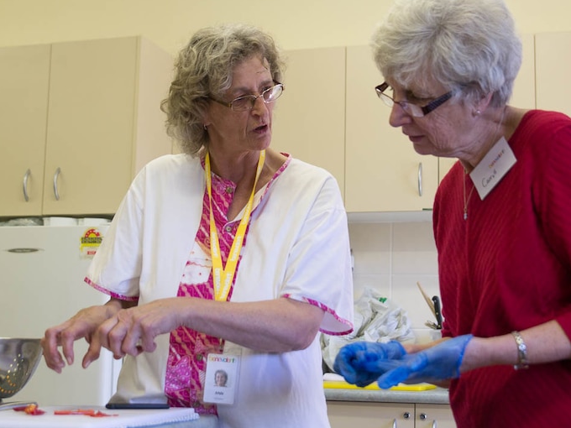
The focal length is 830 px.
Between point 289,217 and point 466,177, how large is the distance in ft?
1.15

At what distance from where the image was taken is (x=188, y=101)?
5.55ft

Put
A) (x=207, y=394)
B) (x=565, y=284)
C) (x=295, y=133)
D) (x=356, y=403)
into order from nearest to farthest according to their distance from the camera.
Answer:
(x=565, y=284)
(x=207, y=394)
(x=356, y=403)
(x=295, y=133)

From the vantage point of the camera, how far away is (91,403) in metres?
2.94

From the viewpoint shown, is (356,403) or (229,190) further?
(356,403)

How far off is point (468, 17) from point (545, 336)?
0.45 meters

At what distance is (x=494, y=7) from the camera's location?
116cm

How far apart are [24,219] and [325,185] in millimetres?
2135

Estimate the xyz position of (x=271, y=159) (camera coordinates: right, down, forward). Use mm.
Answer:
(-28, -110, 1676)

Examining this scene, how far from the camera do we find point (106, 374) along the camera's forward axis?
2971 millimetres

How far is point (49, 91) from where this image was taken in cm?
343

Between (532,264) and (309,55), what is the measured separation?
2.32 metres

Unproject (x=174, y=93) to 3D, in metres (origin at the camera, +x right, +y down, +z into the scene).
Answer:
(-0.23, -0.25, 1.73)

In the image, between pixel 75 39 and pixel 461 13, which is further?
pixel 75 39

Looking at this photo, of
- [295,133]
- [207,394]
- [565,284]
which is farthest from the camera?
[295,133]

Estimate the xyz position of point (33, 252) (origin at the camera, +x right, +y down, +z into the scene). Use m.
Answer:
(-0.95, 0.14, 3.16)

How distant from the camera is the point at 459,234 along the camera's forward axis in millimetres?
1304

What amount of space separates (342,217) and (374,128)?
5.53 ft

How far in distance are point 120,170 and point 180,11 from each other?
97 cm

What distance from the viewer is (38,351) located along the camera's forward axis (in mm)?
1486

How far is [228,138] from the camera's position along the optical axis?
5.49ft

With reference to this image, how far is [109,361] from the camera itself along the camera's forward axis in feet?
9.83
